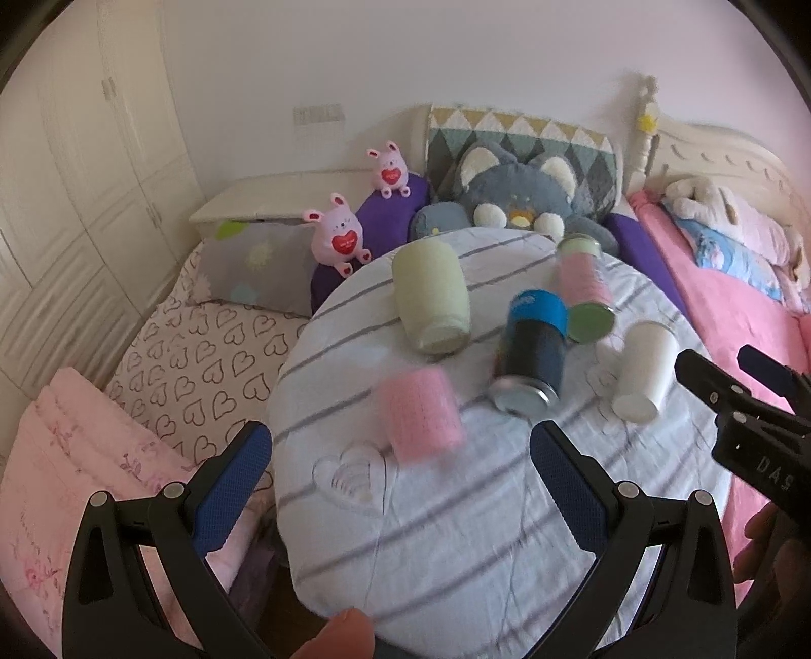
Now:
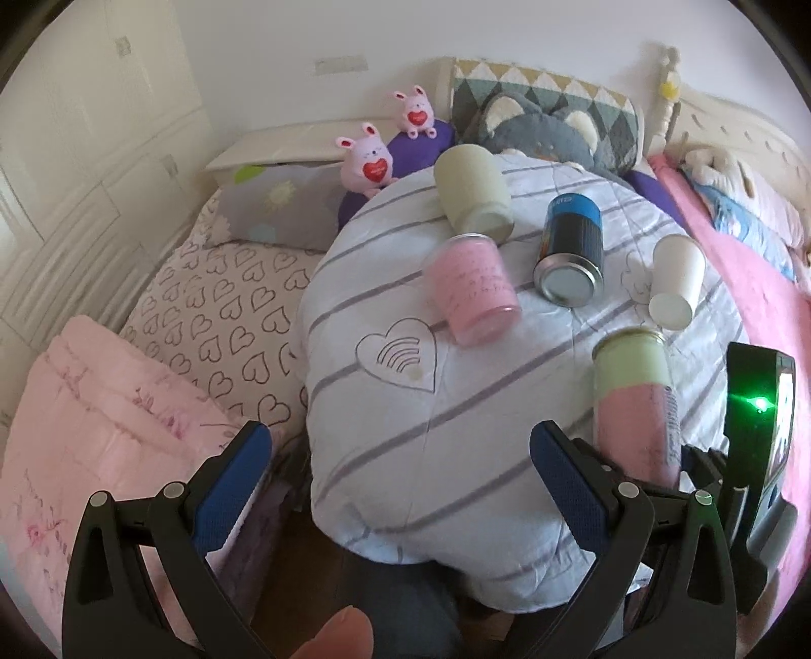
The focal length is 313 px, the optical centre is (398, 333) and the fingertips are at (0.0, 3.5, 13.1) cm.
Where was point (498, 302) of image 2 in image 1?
[440, 441]
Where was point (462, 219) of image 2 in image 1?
[416, 331]
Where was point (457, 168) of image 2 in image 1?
[414, 270]
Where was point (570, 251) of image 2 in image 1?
[524, 371]
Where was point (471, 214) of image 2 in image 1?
[425, 328]
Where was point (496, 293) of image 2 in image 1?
[439, 433]
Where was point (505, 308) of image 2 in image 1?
[448, 445]
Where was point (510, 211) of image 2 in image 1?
[465, 321]
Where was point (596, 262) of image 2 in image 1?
[553, 378]
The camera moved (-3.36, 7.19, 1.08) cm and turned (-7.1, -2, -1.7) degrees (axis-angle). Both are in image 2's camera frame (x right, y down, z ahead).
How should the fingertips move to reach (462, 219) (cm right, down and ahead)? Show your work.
Match in image 1: (416, 331)
Lens distortion: too large to triangulate
Estimated depth ≈ 27.8 cm
Right of the camera ≈ 6.1 cm
Down from the camera ≈ -10.8 cm
Offset = (right, down, depth) - fingertips = (6.1, -10.8, 27.8) - (0.0, 3.5, 13.1) = (6.1, -14.3, 14.7) cm
Is that point where the fingertips would close? no
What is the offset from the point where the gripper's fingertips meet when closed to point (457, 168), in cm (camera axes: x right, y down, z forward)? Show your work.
Match in image 1: (414, 270)
Lens distortion: too large to triangulate
Estimated depth ≈ 28.8 cm
Right of the camera ≈ 6.2 cm
Down from the camera ≈ -17.2 cm
Offset = (right, down, depth) - fingertips = (6.2, -17.2, 28.8) - (0.0, 3.5, 13.1) = (6.2, -20.7, 15.7) cm
Is that point where the fingertips would close? no
